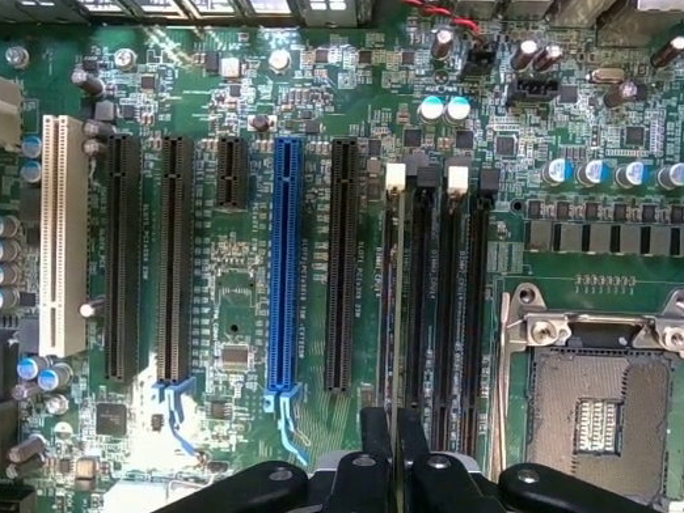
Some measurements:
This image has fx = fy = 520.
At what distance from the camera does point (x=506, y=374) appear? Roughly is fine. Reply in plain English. The camera depth at point (x=506, y=374) is 7 inches.
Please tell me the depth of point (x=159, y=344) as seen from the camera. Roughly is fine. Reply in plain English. Seen from the camera, point (x=159, y=344) lies at a depth of 7 inches.
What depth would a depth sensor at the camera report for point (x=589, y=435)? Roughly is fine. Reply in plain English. Point (x=589, y=435) has a depth from the camera of 7 inches.
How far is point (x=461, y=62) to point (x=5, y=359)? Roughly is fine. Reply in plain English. Point (x=461, y=62) and point (x=5, y=359) are 8 inches apart.
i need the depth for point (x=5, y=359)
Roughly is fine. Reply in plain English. Point (x=5, y=359) has a depth from the camera of 8 inches.
